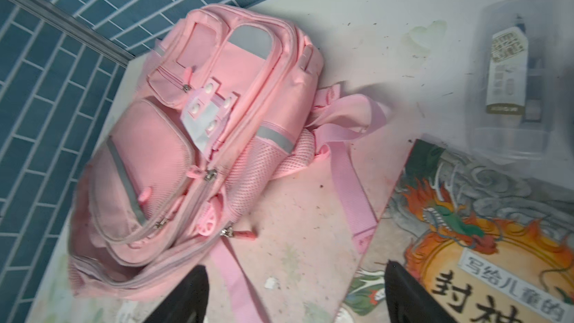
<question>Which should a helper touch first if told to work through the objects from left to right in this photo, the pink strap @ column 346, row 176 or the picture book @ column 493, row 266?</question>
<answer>the pink strap</answer>
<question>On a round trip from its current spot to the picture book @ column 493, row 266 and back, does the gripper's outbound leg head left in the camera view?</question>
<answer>no</answer>
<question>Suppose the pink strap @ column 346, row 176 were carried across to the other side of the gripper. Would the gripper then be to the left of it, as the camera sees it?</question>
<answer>no</answer>
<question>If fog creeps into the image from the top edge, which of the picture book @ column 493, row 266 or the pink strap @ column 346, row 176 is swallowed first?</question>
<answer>the pink strap</answer>
